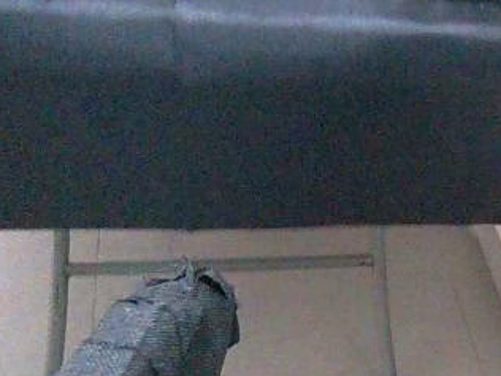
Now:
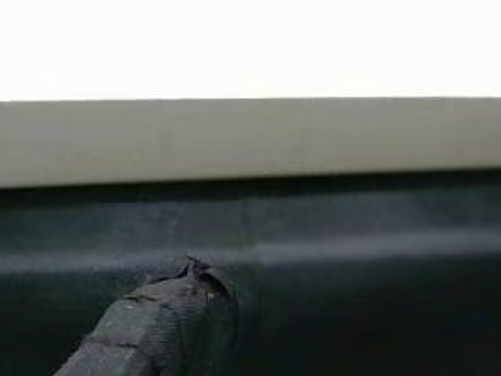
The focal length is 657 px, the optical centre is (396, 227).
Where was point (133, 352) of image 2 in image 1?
on the gripper
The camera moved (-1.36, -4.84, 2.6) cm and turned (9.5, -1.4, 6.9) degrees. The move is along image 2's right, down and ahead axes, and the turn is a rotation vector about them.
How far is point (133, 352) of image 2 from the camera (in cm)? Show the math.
Same point in image 1: it moves with the camera, so can't triangulate
Depth ≈ 7.3 cm
